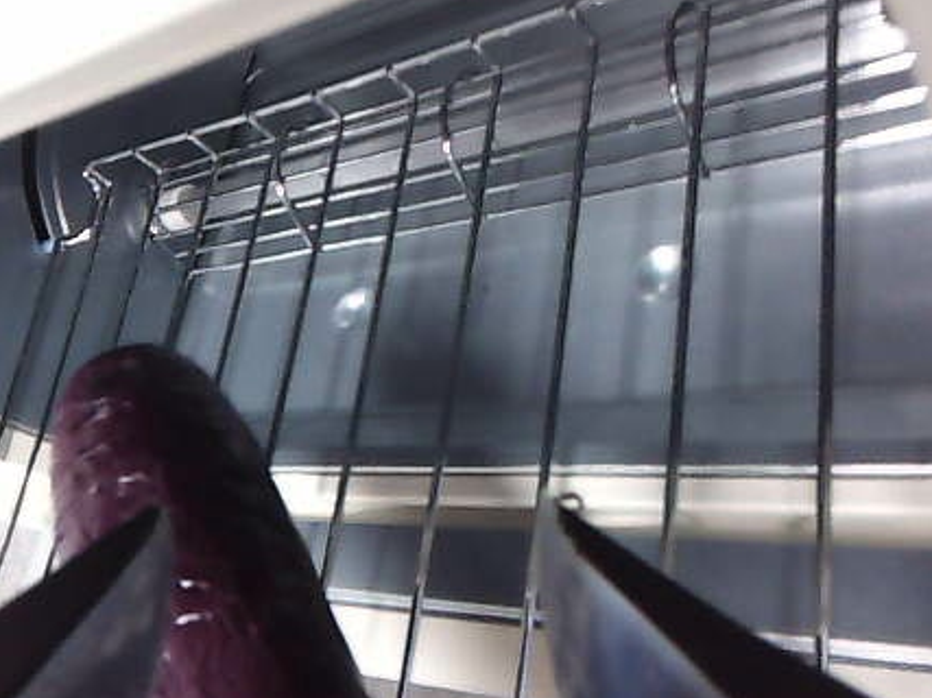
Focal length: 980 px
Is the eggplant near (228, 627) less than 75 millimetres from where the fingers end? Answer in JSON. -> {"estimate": true}
